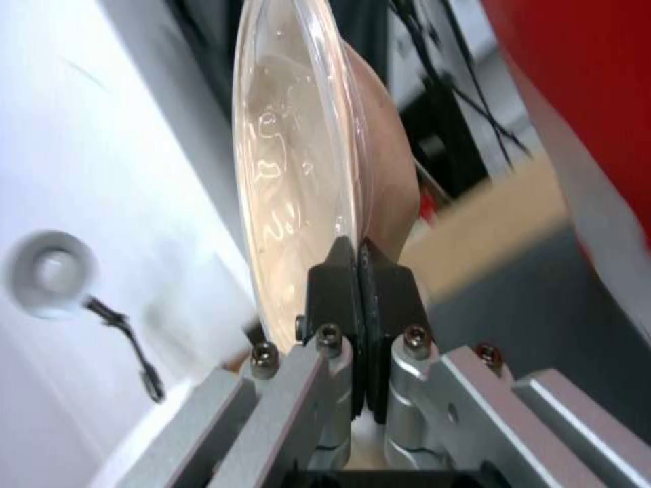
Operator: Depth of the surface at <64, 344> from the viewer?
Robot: 1.084 m.
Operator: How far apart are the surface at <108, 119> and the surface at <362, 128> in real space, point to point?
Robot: 0.867 m.
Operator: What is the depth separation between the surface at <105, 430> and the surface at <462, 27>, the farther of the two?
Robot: 0.886 m.
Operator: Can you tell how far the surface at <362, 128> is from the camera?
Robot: 0.142 m.
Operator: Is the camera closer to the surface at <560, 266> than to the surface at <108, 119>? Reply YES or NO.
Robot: YES.
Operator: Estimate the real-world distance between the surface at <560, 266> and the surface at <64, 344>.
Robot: 1.356 m.
